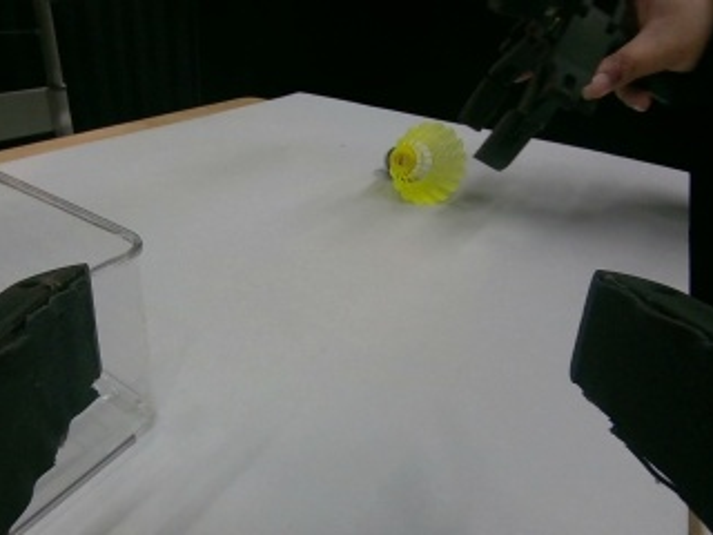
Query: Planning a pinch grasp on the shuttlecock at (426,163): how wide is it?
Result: 6.4 cm
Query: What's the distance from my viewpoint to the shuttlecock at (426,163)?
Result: 40.2 cm
